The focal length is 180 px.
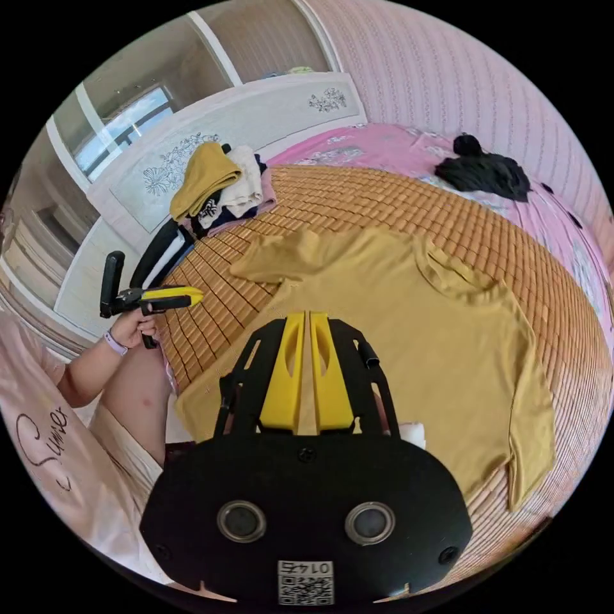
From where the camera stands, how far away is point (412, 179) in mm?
398

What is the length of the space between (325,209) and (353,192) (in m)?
0.111

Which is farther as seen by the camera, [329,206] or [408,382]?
[329,206]

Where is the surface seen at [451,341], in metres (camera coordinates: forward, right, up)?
(0.206, 0.205, -0.040)

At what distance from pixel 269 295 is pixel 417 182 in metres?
0.530

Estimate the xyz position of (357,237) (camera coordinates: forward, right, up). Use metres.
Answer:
(0.324, 0.098, 0.146)

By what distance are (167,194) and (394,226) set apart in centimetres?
91.6

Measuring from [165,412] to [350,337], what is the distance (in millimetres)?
512

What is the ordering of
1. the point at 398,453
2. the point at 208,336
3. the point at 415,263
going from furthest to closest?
the point at 208,336, the point at 415,263, the point at 398,453

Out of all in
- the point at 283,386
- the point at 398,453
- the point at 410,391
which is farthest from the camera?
the point at 410,391

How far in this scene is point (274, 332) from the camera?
9.7 centimetres

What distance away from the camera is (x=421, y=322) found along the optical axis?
0.756 ft

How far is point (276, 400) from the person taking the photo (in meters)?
0.065

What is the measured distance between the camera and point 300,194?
0.491 m

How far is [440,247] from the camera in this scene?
0.275 meters

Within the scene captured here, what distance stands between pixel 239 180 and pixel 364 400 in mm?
575

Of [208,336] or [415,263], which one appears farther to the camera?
[208,336]

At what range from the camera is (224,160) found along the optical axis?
1.240 feet

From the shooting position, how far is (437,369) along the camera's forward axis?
197 millimetres

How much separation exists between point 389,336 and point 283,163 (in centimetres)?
93.2

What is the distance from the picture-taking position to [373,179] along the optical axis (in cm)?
43.7

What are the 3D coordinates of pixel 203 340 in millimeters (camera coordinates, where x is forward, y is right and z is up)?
(328, -212, -56)

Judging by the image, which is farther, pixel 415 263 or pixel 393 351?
pixel 415 263
